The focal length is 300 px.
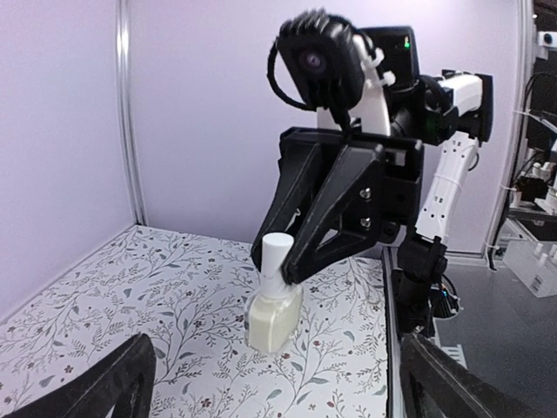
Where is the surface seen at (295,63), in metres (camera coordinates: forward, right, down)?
(0.144, 0.010, -0.075)

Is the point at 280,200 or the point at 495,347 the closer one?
the point at 280,200

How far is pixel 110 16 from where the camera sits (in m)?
0.630

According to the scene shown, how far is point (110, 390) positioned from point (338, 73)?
0.520ft

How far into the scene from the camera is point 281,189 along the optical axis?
167 millimetres

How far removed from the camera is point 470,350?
1.270 feet

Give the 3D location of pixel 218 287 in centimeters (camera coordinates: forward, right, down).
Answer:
(57.9, -11.7, 16.7)

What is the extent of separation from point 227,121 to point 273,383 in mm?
582

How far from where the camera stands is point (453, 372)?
0.205 feet

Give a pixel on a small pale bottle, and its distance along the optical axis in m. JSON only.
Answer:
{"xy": [273, 320], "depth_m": 0.141}

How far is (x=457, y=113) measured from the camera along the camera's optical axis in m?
0.259

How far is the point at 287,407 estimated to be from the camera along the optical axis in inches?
13.04

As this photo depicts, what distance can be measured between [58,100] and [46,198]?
230 mm

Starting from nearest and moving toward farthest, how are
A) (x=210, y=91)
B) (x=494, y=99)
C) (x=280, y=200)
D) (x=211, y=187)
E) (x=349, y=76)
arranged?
1. (x=349, y=76)
2. (x=280, y=200)
3. (x=494, y=99)
4. (x=210, y=91)
5. (x=211, y=187)

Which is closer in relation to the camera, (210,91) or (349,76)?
(349,76)

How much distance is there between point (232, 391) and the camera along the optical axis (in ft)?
1.163

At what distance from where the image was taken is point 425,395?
7.4 cm

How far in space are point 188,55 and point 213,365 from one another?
0.693m
